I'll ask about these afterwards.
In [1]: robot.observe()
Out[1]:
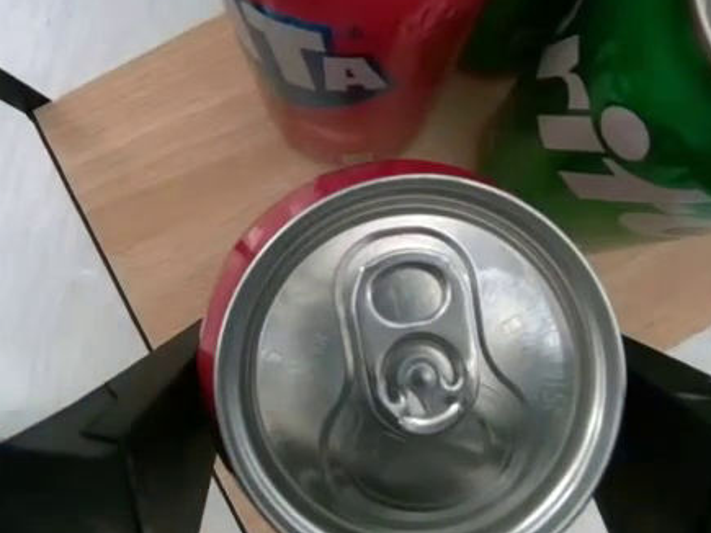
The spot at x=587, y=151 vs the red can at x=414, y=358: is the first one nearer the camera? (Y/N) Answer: N
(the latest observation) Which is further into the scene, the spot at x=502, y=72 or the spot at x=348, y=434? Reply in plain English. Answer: the spot at x=502, y=72
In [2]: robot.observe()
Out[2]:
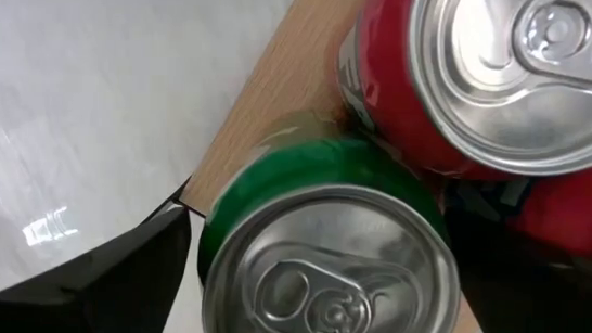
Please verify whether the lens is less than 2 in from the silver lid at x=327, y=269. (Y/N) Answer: N
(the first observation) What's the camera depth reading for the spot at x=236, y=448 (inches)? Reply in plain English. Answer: 2.9 in, roughly.
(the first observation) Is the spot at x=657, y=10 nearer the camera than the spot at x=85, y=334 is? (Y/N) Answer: Y
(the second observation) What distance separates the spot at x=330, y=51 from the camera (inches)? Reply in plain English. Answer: Approximately 7.1 in.
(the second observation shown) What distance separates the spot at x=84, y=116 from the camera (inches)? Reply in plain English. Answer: That's 9.1 in.
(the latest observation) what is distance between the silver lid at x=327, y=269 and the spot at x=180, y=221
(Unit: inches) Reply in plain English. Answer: The distance is about 1.6 in.
